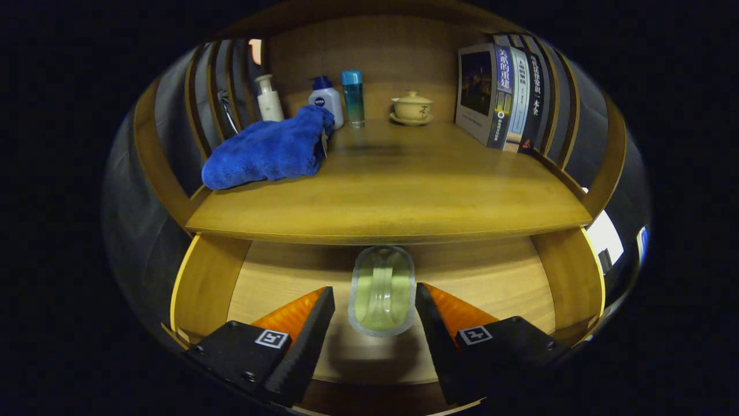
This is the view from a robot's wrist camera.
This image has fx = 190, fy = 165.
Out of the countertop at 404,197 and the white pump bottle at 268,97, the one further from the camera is the white pump bottle.
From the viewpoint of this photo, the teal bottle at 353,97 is 11.4 in away.
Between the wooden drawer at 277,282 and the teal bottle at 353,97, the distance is 15.2 in.
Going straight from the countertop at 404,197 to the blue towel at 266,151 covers 6.0 in.
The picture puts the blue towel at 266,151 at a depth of 6.5 in.
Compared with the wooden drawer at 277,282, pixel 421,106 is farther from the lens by 2.1 in.
